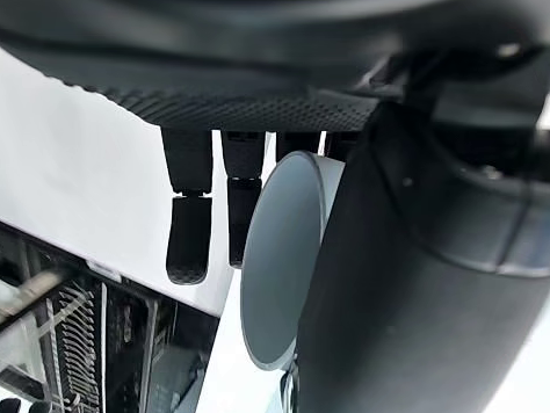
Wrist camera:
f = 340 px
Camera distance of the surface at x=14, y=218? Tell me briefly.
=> Estimated at 539 mm.
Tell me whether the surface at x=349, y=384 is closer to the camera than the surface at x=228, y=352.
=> Yes
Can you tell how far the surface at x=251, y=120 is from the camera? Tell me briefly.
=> Somewhere near 100 mm.
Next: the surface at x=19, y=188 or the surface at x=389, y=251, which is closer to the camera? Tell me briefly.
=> I'd say the surface at x=389, y=251.
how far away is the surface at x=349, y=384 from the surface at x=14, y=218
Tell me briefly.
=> My estimate is 642 mm.
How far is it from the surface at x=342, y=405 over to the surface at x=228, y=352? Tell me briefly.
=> My estimate is 457 mm.
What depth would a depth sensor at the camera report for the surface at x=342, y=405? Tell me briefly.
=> 60 mm.
